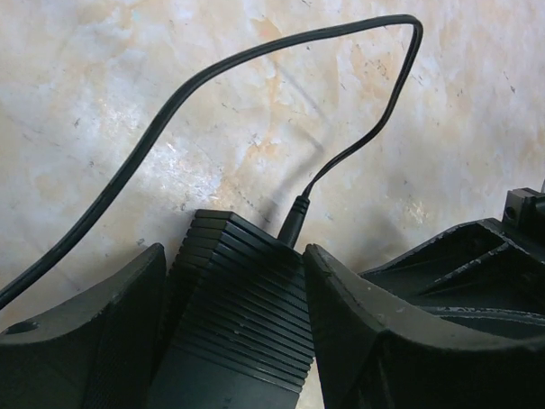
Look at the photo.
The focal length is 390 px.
Prompt: How far is point (138, 236) from me, looking through this camera, in cm?
Response: About 14.6 centimeters.

Prompt: How far is point (340, 305) from me, looking through this camera, in cm?
Response: About 9.9 centimeters.

Prompt: How far is point (364, 6) from me, looking through this camera, in cm?
Response: About 22.4 centimeters.

